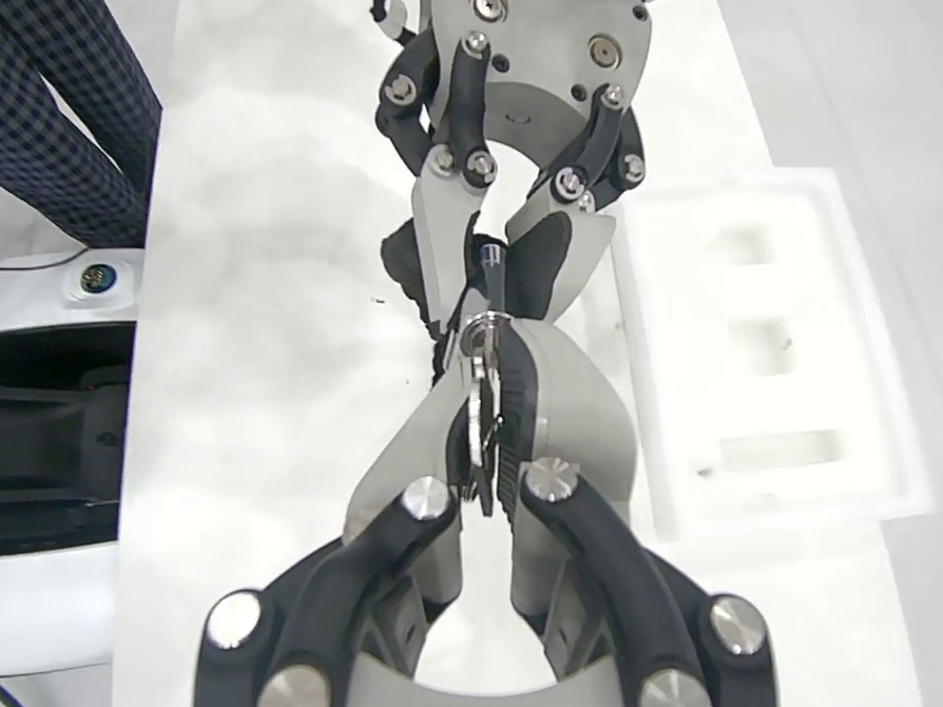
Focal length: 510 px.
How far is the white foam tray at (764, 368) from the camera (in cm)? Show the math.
True span ≈ 29.3 cm
Opposite edges: (741, 177), (794, 525)
Apparent span = √((794 − 741)² + (525 − 177)²) = 352 px
Distance from the camera = focal length × true span / apparent span = 510 × 29.3 / 352 = 42.5 cm
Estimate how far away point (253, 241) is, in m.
0.452
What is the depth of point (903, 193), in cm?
121.3
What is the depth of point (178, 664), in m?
0.353
